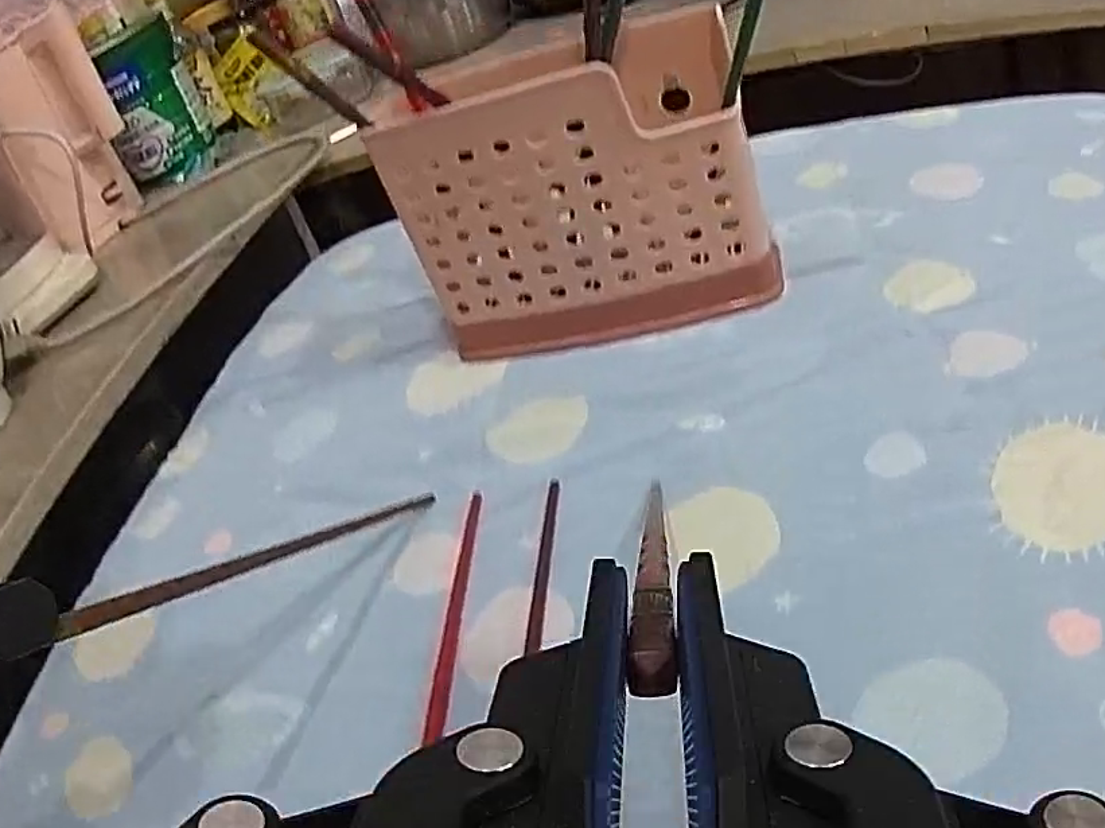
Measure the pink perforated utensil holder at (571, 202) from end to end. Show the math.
True span ≈ 16.1 cm
Edges: (535, 47), (608, 340)
Span in pixels = sqrt((608 - 535)^2 + (340 - 47)^2) = 302 px
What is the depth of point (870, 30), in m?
0.649
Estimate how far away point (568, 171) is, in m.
0.386
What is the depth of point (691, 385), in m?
0.388
